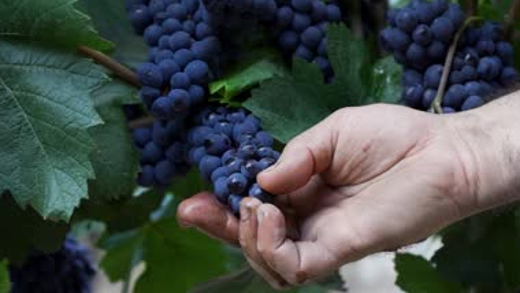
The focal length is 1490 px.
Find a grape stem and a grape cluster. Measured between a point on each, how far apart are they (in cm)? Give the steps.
Grape stem: pixel (449, 65), depth: about 95.5 cm
Grape cluster: pixel (174, 48), depth: about 95.6 cm
Offset across the image: about 17.7 cm
Depth offset = 95.6 - 95.5 = 0.1 cm
Straight-line distance = sqrt(offset across the image^2 + depth offset^2) = sqrt(17.7^2 + 0.1^2) = 17.7 cm
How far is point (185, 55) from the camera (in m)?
0.951
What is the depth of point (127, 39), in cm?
104.5
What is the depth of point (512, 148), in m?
0.886
